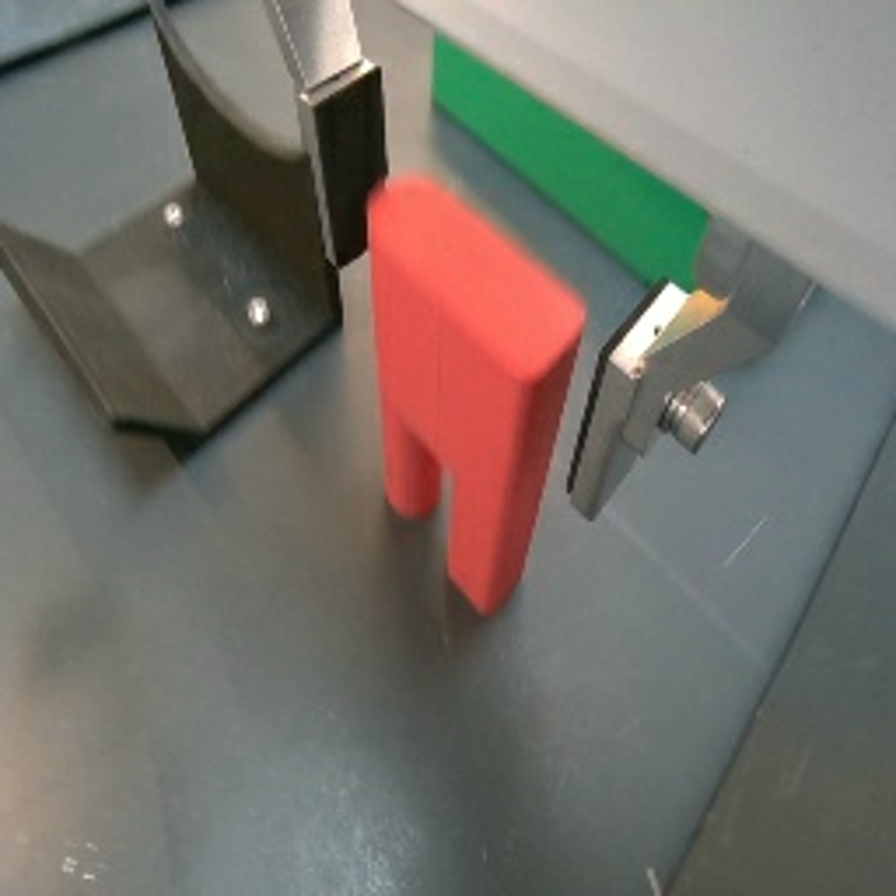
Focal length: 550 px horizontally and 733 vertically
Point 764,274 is 134 mm above the work surface.
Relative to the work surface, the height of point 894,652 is 30 mm.
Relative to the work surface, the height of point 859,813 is 34 mm.
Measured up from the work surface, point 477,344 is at 97 mm.
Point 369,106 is 114 mm above the work surface.
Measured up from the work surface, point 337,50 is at 123 mm.
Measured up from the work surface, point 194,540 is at 0 mm.
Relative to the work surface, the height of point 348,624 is 0 mm.
